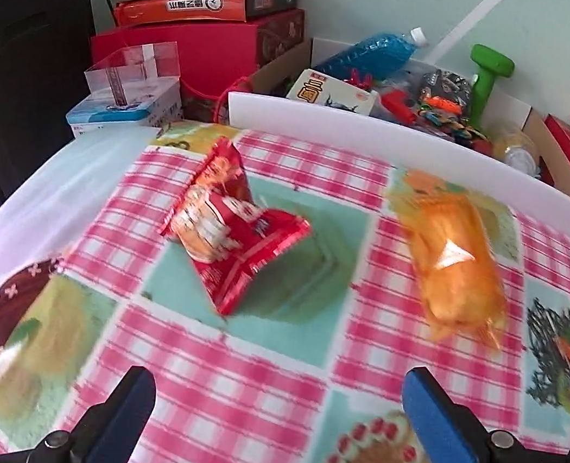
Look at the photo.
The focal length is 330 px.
depth reading for the surface at [10, 147]: 14.8 in.
depth reading for the surface at [437, 354]: 6.7 in.
depth reading for the surface at [68, 424]: 5.1 in.
depth reading for the surface at [41, 259]: 7.9 in.
